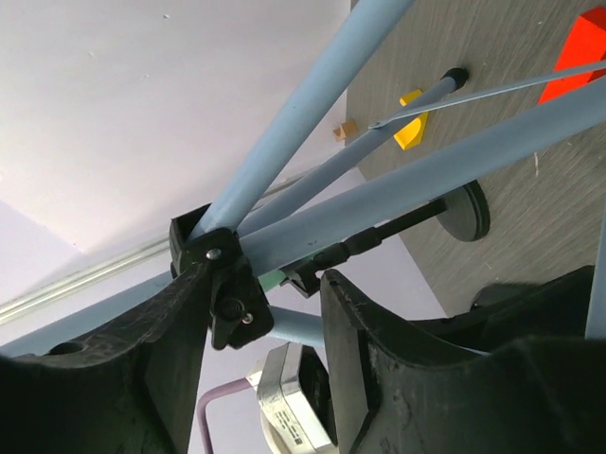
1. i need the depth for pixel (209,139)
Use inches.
Its depth is about 27 inches.
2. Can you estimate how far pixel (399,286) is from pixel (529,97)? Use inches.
22 inches
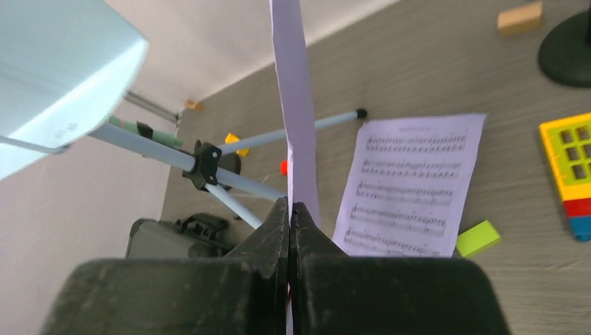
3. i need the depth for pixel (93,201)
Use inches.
Its depth is about 33 inches.
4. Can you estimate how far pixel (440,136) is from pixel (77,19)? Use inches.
18 inches
